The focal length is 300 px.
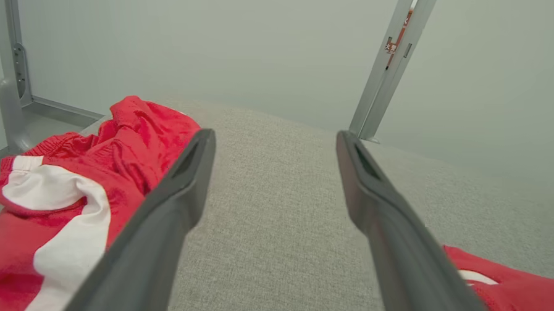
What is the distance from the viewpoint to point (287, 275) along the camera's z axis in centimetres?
26.4

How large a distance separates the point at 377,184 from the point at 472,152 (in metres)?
0.888

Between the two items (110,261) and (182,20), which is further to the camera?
(182,20)

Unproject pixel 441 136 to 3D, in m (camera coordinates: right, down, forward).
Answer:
(0.436, -0.051, 0.810)

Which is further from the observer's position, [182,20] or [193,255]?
[182,20]

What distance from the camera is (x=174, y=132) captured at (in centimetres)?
36.5

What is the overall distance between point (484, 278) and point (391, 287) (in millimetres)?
280

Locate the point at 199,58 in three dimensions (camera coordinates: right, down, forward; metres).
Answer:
(-0.207, -0.260, 0.782)

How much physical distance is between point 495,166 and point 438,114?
22.7 cm

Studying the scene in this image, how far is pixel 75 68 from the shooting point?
0.840 metres

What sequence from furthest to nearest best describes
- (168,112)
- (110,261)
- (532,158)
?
(532,158) > (168,112) > (110,261)

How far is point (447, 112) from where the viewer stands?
2.542 feet

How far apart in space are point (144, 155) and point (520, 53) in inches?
32.58

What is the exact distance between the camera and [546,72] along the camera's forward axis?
0.693 m

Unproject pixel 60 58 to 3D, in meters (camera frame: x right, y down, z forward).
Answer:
(-0.634, -0.284, 0.829)

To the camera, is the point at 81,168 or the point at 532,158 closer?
the point at 81,168

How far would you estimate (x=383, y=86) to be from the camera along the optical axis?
2.511 feet

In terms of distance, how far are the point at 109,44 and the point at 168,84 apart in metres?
0.195

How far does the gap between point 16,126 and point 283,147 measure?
663mm

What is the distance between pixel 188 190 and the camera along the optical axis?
81 millimetres

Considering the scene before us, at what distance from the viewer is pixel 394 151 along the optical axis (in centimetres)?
51.0

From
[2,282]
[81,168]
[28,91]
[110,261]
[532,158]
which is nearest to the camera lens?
[110,261]

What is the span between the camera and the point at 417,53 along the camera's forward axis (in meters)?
0.711
